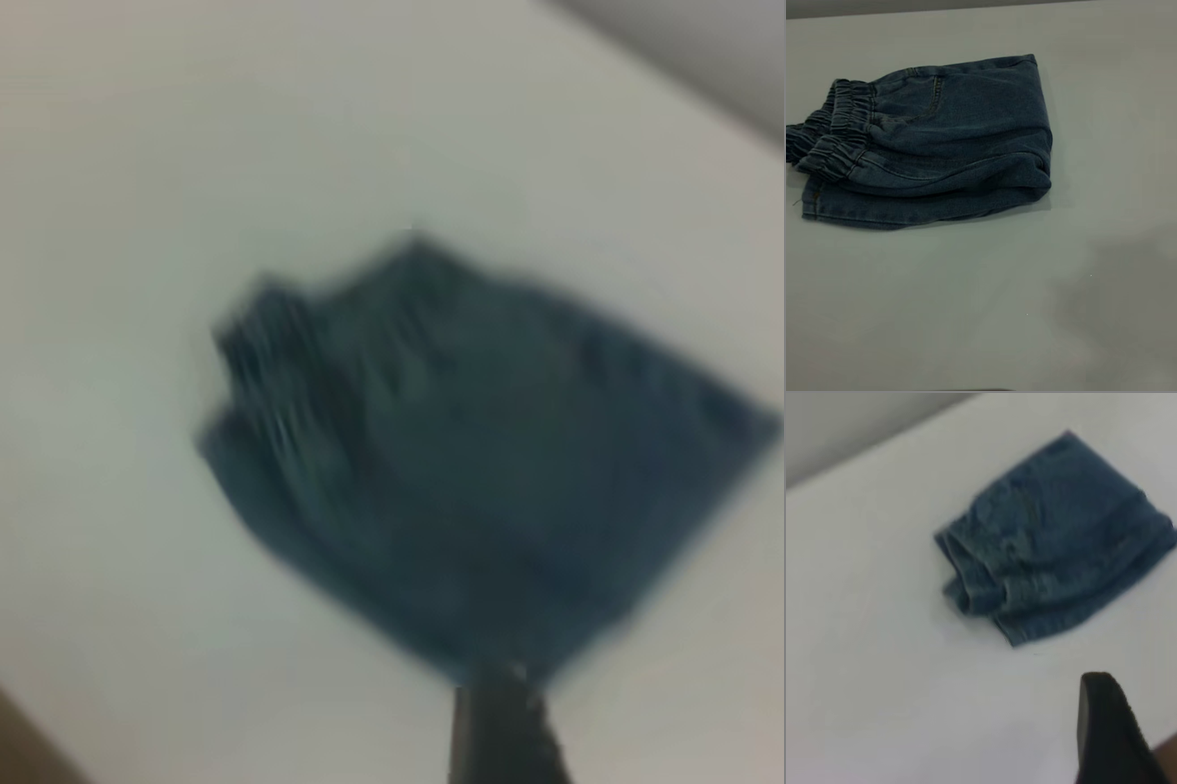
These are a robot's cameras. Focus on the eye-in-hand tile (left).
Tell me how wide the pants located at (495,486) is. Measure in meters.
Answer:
0.284
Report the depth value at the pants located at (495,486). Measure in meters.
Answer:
0.608
